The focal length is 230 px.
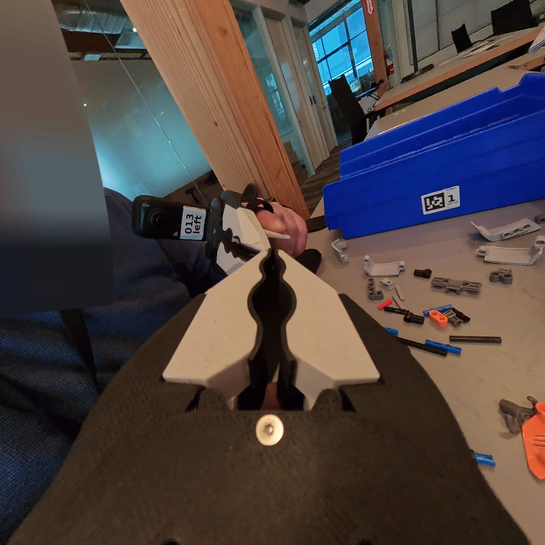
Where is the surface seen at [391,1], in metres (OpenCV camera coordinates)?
(2.529, -5.734, 4.844)

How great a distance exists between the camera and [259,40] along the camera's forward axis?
137.28 inches

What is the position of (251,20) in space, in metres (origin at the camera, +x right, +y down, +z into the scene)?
(-0.305, -3.684, 3.340)

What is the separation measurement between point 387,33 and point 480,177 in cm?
723.7

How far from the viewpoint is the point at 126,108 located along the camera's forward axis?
6.569 feet

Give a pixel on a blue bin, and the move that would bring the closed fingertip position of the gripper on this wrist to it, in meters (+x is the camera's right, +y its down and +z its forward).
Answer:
(442, 159), offset (0.200, -0.118, 0.117)

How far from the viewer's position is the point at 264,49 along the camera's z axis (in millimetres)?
3545

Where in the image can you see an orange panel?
(534, 442)

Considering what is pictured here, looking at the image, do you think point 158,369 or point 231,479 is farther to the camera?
point 158,369

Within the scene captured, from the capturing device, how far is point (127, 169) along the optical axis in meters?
2.019

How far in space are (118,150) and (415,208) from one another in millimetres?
2426

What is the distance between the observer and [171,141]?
2258mm

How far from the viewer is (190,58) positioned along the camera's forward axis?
0.531 metres

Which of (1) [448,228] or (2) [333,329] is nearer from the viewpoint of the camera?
(2) [333,329]

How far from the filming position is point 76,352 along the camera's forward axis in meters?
0.226

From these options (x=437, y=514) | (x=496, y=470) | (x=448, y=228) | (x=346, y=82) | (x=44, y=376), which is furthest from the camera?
(x=346, y=82)

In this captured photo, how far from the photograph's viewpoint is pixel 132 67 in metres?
2.035

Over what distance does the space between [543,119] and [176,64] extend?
690mm

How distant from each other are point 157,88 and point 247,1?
2.045 meters
